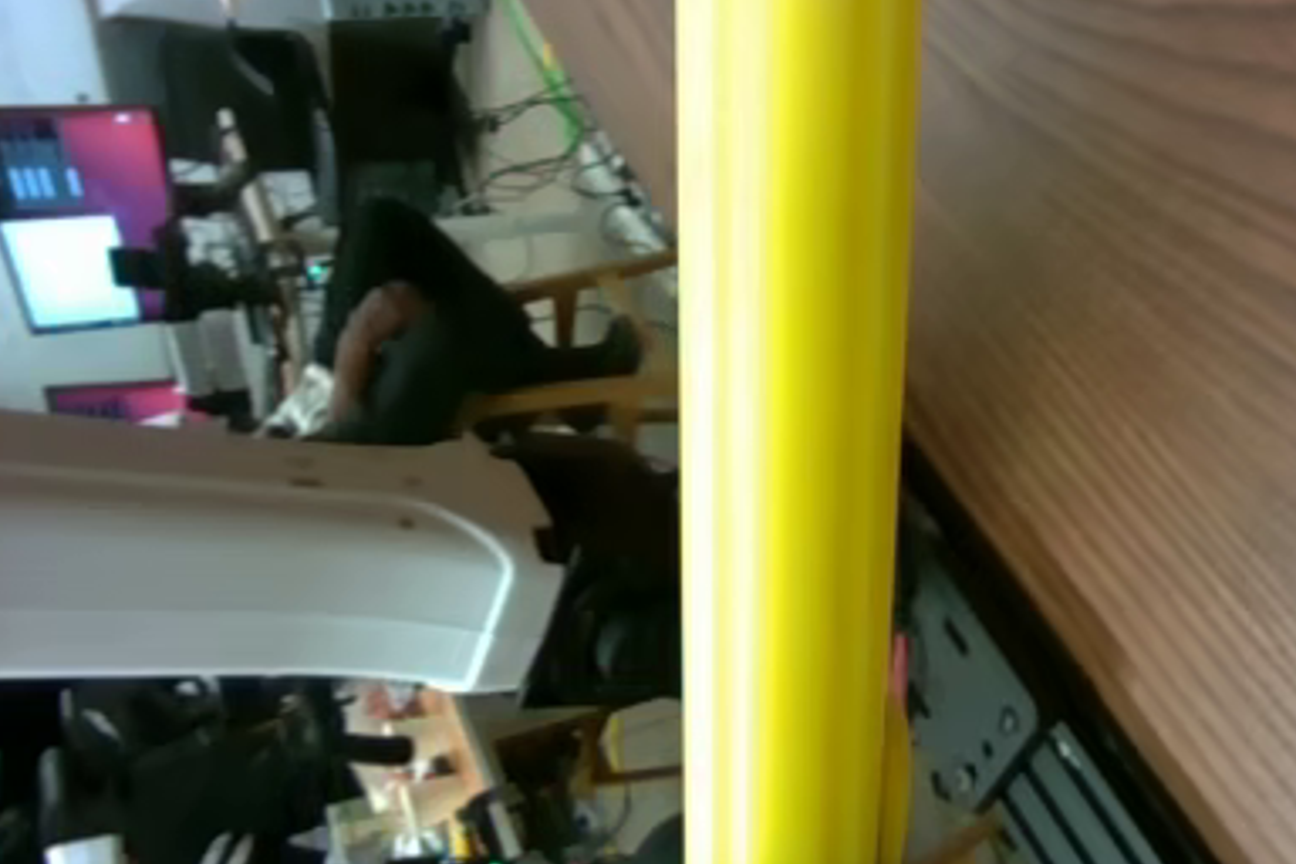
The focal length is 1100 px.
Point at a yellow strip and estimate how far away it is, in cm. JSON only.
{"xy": [794, 28], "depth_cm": 5.9}
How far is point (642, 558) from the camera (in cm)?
33.1
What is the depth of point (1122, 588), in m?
0.34
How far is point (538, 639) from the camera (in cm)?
32.4
